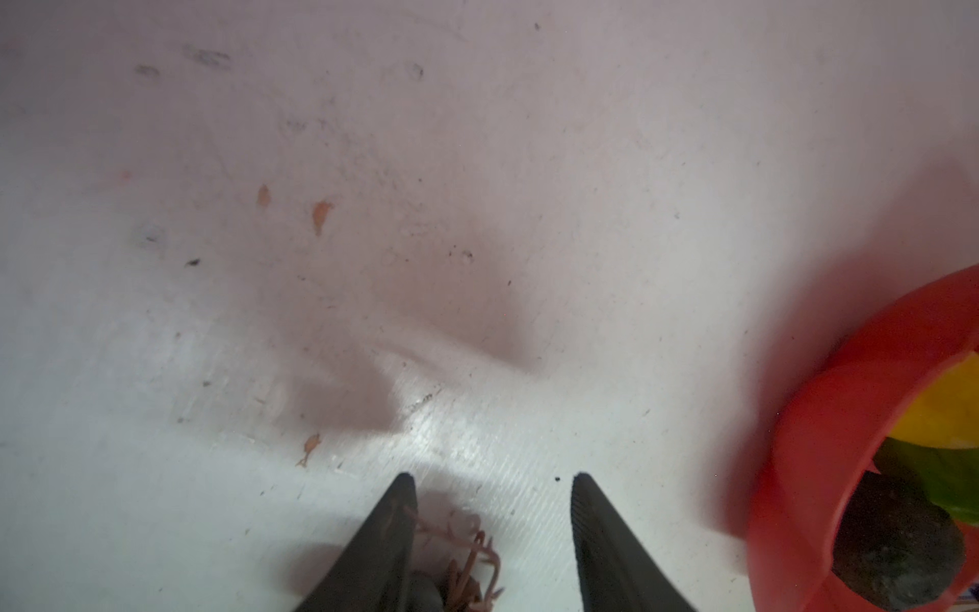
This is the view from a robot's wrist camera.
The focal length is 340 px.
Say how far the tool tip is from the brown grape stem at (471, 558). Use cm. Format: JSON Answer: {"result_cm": 6.3}
